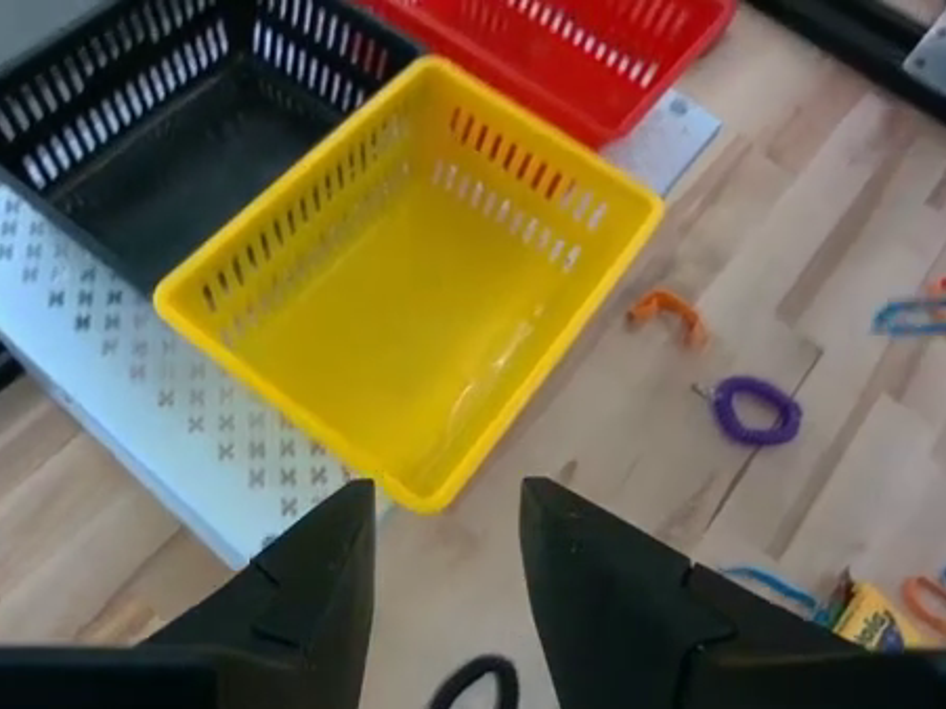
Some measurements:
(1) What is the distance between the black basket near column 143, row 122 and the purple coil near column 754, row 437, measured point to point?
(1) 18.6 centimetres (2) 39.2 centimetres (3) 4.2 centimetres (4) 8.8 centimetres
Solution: 2
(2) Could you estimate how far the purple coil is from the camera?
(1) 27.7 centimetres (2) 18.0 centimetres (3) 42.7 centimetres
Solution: 3
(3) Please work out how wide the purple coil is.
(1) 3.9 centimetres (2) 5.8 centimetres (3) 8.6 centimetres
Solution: 2
